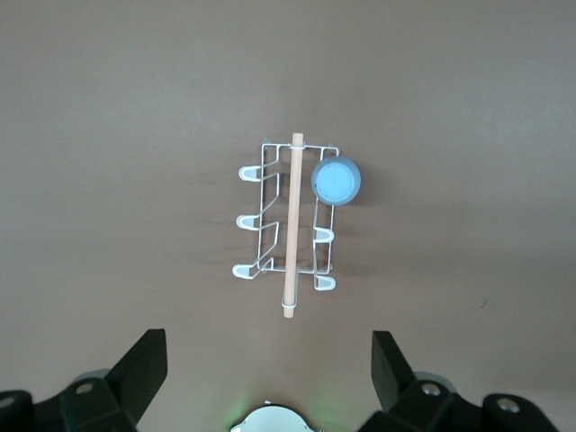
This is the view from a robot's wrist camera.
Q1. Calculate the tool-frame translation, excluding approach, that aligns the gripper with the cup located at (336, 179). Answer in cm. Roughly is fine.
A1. Right: 7 centimeters / up: 9 centimeters.

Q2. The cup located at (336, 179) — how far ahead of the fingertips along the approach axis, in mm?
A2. 300 millimeters.

